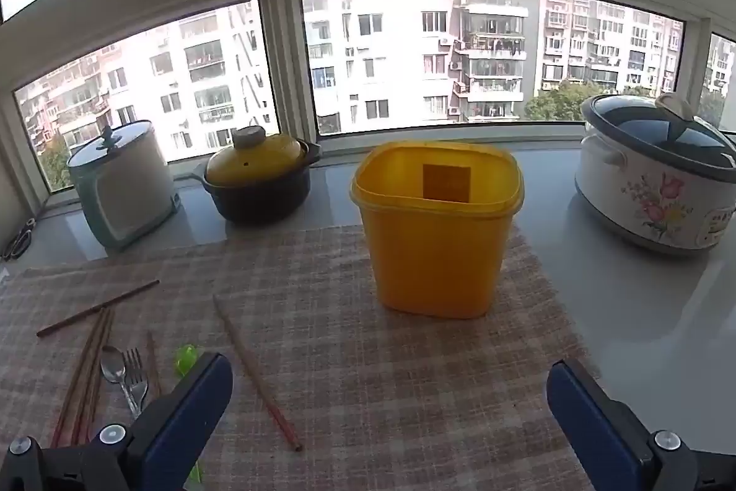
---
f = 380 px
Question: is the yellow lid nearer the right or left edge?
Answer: Left.

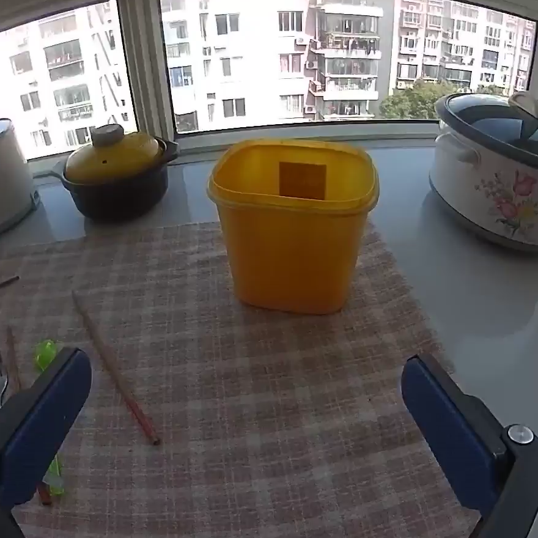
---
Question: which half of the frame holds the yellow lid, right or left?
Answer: Left.

